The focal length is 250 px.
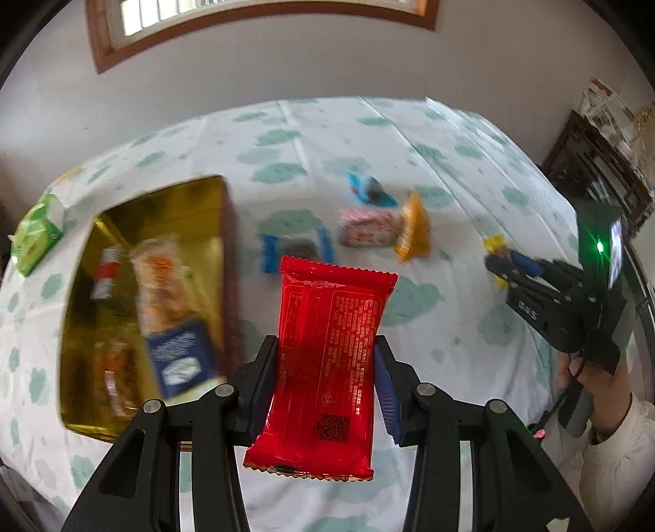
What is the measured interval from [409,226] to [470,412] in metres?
0.169

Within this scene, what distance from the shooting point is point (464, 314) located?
0.683 feet

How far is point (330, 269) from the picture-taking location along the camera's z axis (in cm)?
11.9

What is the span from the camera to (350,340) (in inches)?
4.36

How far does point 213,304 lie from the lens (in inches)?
8.08

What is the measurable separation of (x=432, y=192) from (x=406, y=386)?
0.922ft

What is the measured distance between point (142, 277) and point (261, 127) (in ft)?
1.057

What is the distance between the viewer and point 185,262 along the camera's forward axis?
0.225 m

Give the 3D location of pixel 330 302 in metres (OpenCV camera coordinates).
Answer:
(0.002, 0.011, 0.116)

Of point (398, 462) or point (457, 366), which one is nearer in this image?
point (398, 462)

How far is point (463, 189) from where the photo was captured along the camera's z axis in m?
0.301

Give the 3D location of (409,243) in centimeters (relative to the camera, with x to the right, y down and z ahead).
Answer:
(7.1, -2.9, 20.5)

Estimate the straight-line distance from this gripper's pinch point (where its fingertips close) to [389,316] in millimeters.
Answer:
93

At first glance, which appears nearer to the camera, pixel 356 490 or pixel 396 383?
pixel 396 383

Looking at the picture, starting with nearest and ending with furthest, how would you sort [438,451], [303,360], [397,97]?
1. [438,451]
2. [303,360]
3. [397,97]

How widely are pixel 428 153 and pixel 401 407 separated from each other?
1.278 feet

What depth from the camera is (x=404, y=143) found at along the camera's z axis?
1.155 ft

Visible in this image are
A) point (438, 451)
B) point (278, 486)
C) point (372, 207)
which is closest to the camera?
point (438, 451)

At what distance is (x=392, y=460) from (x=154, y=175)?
1.504 feet

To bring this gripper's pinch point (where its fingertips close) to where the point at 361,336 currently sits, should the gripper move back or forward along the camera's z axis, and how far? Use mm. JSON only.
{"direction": "back", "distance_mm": 19}

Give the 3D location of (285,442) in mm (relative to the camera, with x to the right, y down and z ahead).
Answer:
(-18, 73, 94)

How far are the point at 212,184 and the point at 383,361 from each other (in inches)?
9.00

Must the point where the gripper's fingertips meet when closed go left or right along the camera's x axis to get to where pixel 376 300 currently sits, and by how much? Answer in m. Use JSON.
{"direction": "right", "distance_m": 0.024}

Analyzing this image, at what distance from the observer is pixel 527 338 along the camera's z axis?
0.195 m

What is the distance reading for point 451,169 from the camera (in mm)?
326

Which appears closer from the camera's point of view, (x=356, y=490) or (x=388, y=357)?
(x=388, y=357)

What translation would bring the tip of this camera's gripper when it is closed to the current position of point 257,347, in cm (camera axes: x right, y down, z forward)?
(-5.4, 2.0, 5.8)
